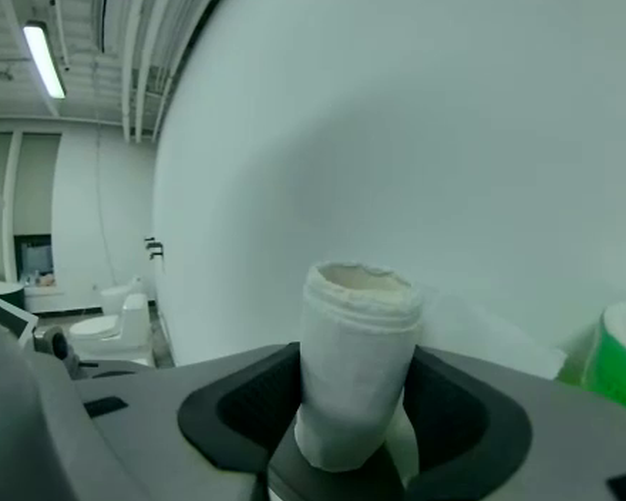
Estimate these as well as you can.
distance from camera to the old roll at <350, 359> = 8 centimetres.
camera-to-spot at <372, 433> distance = 9 centimetres.
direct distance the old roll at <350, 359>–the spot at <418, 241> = 7 centimetres.
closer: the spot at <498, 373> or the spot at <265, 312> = The spot at <498, 373>.
